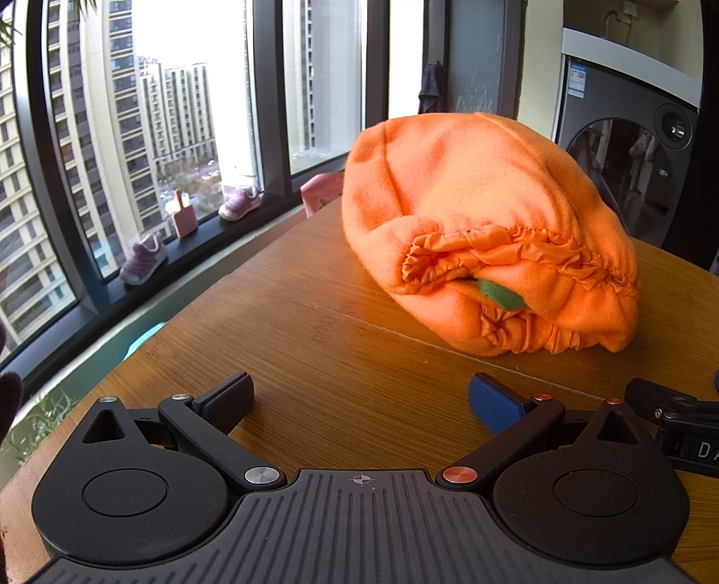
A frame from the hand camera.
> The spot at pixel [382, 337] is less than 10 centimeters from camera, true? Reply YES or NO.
NO.
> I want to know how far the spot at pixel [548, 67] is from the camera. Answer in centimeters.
96.7 centimeters.
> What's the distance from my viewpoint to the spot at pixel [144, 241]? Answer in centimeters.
74.8 centimeters.
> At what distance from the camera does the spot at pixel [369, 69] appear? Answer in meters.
1.308 meters.
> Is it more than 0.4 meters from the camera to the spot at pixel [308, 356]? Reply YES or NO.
NO.
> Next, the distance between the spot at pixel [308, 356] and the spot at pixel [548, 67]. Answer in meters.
1.472 meters.
